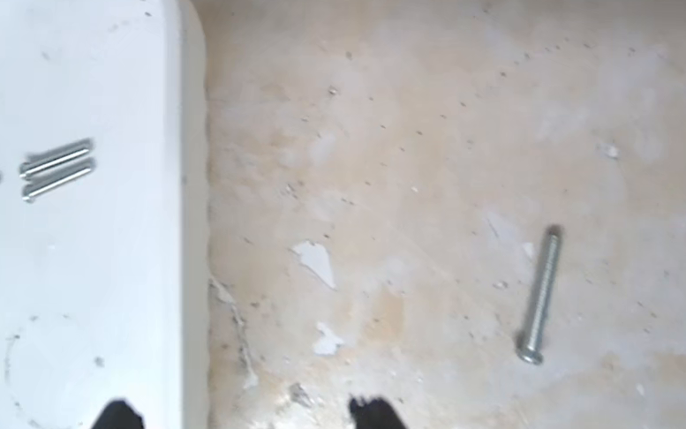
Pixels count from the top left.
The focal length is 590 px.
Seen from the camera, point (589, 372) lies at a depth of 24.4 cm.
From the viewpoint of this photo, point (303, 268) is 24.1 cm away.
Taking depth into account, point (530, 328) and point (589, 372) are 2.3 cm apart.
